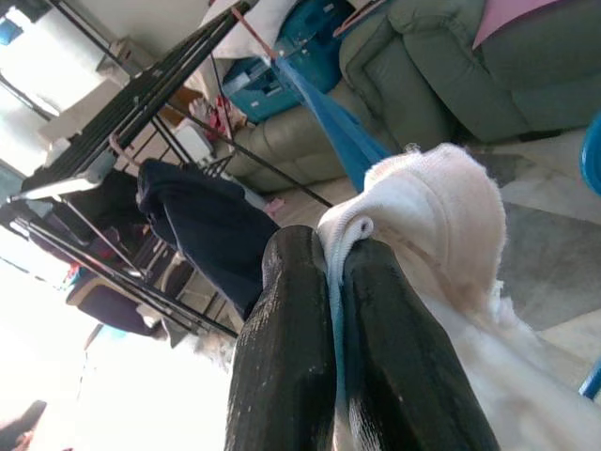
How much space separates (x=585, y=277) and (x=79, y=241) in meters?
1.380

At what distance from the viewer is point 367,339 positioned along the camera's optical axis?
6.2 cm

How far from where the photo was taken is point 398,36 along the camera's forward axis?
3.481 ft

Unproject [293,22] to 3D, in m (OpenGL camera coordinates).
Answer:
(-0.031, 0.645, -1.193)

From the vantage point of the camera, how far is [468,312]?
0.117 metres

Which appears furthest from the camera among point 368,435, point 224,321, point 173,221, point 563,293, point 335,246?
point 224,321

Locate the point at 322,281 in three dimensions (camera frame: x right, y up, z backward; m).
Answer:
(0.004, -0.011, -0.072)

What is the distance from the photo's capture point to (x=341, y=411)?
0.229 ft

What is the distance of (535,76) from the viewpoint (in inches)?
36.37

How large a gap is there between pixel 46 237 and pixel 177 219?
785mm

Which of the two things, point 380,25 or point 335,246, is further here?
point 380,25

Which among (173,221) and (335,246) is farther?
(173,221)

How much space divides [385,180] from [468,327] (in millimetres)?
54

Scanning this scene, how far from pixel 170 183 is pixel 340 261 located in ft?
1.849

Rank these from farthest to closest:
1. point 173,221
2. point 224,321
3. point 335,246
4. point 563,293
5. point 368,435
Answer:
point 224,321, point 563,293, point 173,221, point 335,246, point 368,435

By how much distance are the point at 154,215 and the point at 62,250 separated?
2.436ft

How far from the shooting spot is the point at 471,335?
11.1 cm

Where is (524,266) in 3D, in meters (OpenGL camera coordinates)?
(0.533, -0.099, -0.905)

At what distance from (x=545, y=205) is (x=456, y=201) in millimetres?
1047

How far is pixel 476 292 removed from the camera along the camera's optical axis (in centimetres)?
11.5

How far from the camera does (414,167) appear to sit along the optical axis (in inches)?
3.75

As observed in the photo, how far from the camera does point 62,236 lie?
1133 mm

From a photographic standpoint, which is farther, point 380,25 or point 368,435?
point 380,25
